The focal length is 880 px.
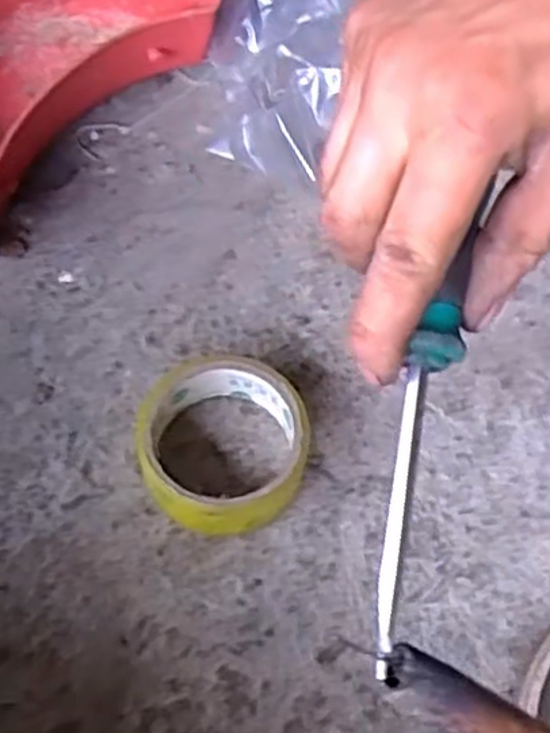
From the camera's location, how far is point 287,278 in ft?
1.942

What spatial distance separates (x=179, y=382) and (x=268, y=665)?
0.535 ft

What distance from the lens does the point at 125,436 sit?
1.738 feet

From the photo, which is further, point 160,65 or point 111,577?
point 160,65

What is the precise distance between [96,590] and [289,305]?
8.55 inches

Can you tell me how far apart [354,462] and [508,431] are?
100 mm

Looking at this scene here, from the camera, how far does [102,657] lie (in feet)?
1.551

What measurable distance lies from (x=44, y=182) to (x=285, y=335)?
0.674 ft

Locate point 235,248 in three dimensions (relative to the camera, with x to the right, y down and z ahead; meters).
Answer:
(-0.028, -0.081, 0.601)

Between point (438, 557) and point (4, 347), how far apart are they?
294 millimetres

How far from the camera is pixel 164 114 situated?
647 millimetres

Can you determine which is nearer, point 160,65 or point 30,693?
point 30,693

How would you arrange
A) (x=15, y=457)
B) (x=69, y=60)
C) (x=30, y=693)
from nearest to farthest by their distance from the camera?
(x=30, y=693)
(x=15, y=457)
(x=69, y=60)

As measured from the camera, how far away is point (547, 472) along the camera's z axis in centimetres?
53.7

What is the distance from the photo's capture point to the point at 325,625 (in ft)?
1.601

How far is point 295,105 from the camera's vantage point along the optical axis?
578 mm

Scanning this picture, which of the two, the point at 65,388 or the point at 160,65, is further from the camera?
the point at 160,65

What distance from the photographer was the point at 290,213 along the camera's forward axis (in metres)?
0.616

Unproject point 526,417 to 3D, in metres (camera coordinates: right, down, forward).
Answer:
(0.157, 0.032, 0.552)

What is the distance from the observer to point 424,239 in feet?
0.796

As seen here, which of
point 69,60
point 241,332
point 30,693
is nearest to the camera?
point 30,693

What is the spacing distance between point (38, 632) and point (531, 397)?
1.065ft

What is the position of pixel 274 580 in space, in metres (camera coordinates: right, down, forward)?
(0.000, 0.119, 0.497)
